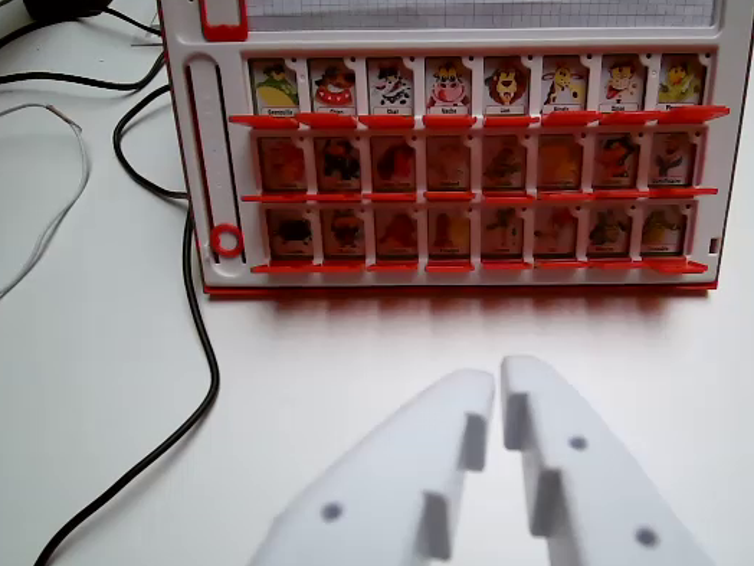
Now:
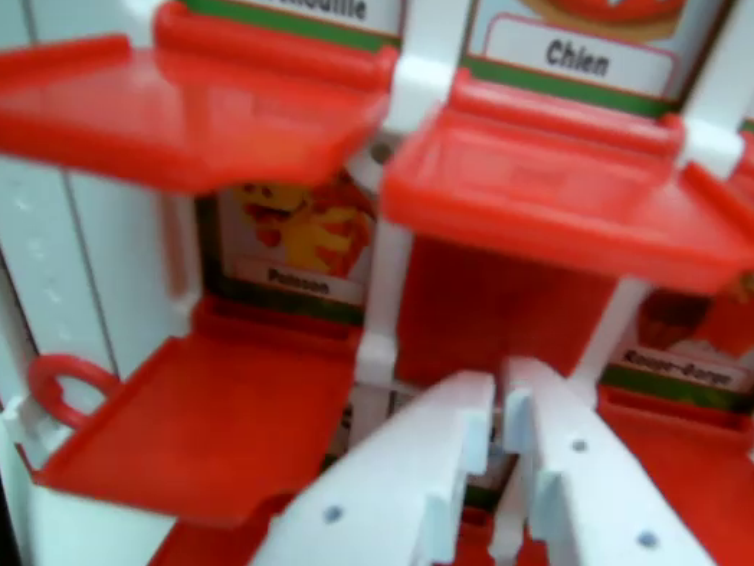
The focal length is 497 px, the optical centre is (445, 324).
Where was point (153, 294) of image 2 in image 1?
[252, 191]
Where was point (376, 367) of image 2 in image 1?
[313, 198]
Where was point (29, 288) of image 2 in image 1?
[215, 202]
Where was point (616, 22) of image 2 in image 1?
[342, 104]
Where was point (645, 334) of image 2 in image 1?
[382, 177]
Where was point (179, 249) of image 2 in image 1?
[258, 177]
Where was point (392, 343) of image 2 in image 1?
[316, 192]
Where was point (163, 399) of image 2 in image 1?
[261, 200]
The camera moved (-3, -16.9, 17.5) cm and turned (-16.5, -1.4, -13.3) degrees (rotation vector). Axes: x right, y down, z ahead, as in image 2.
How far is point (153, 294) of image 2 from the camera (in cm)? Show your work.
Same point in image 1: (252, 191)
Lens distortion: small
Corrected for the turn = (252, 191) rotated by (16.5, 1.4, 13.3) degrees = (297, -25)
Parallax in y = -25 - 294 = -319 px
Pixels from centre = -25 - 324 = -349 px
Depth = (focal length × move down - pixels from centre × move ahead) / parallax = (497 × (-16.9) - (-349) × 17.5) / (-319) = (-8399.3 - (-6107.5)) / (-319) = -2291.8 / (-319) = 7.2 cm
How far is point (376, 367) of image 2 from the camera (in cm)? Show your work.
Same point in image 1: (313, 198)
Lens distortion: small
Corrected for the turn = (313, 198) rotated by (16.5, 1.4, 13.3) degrees = (364, 0)
Parallax in y = 0 - 367 = -367 px
Pixels from centre = 0 - 324 = -324 px
Depth = (focal length × move down - pixels from centre × move ahead) / parallax = (497 × (-16.9) - (-324) × 17.5) / (-367) = (-8399.3 - (-5670)) / (-367) = -2729.3 / (-367) = 7.4 cm
